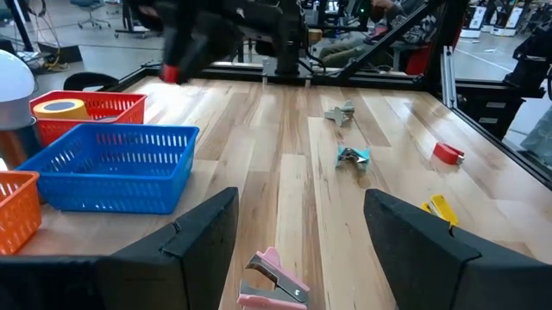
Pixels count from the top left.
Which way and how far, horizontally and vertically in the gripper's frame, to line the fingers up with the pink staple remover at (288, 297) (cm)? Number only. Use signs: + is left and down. 0.2, 12.4
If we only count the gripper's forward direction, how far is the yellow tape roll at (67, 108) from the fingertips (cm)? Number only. 30.5
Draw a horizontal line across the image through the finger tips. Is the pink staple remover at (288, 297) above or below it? below
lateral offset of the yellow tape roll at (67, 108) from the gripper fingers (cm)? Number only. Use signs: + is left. 31.8
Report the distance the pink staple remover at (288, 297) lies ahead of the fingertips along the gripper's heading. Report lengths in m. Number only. 0.072
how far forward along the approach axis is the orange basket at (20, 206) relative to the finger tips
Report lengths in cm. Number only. 11.8
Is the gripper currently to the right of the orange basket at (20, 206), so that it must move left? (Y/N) Y
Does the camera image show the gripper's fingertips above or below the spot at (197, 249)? above
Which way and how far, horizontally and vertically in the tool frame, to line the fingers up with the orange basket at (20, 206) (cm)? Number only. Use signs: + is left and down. 23.9, 6.9
